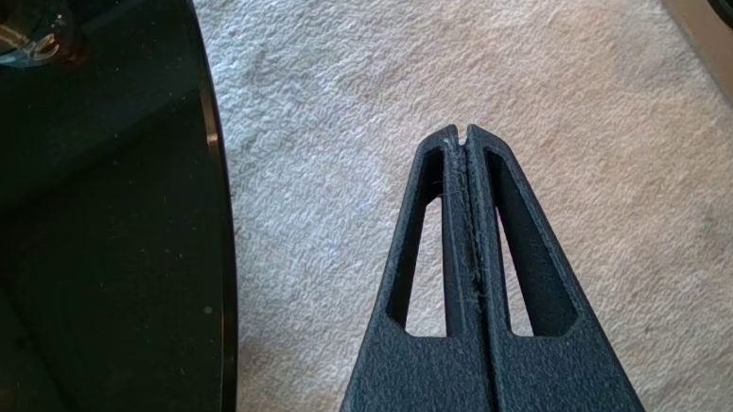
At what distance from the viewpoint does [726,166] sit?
651mm

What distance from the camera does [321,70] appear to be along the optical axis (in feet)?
2.225

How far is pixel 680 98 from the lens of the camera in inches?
25.92

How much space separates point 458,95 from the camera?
0.669 metres

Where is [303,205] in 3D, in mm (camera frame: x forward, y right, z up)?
(668, -67, 0)

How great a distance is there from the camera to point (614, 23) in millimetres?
668

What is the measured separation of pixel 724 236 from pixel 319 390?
0.466 metres

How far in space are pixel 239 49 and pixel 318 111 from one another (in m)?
0.113

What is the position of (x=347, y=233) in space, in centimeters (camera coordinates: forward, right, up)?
(66.3, -1.9, -3.0)

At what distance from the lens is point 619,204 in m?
0.653

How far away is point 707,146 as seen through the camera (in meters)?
0.653

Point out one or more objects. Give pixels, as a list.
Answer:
- glossy black tabletop [12,256]

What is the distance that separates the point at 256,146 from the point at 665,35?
473 mm

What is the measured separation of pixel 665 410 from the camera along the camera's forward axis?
0.635 metres

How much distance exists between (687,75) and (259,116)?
1.567 ft
